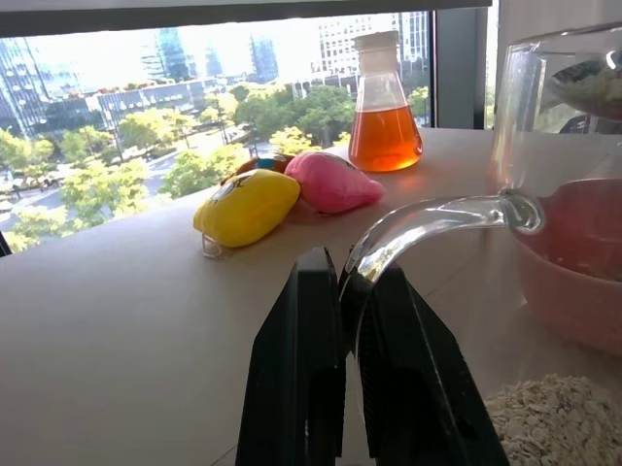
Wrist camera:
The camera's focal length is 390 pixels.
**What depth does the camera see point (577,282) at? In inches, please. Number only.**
7.2

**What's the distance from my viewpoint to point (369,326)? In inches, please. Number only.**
2.8

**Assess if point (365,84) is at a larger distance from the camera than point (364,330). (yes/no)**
yes

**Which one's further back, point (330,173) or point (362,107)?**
point (362,107)

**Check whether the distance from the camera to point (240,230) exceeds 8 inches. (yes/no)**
yes

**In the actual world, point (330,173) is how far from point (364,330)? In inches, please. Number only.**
12.1

